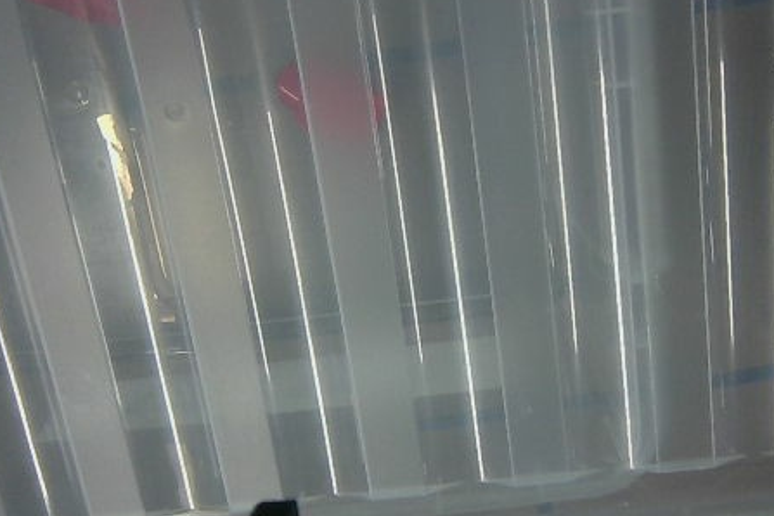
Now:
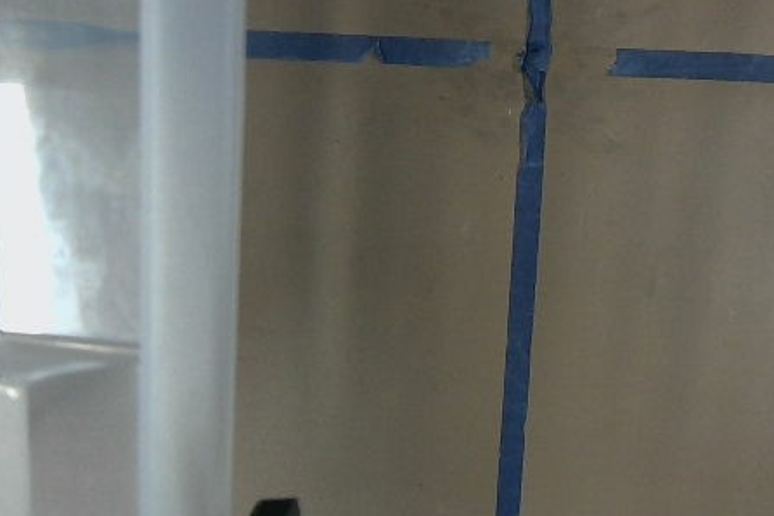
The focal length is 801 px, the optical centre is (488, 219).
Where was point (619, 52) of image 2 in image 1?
out of view
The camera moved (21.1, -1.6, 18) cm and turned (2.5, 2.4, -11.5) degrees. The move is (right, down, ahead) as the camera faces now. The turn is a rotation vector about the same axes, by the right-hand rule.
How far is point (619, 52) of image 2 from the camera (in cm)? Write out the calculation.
In image 1: out of view, so can't triangulate
Estimated depth ≈ 29.8 cm
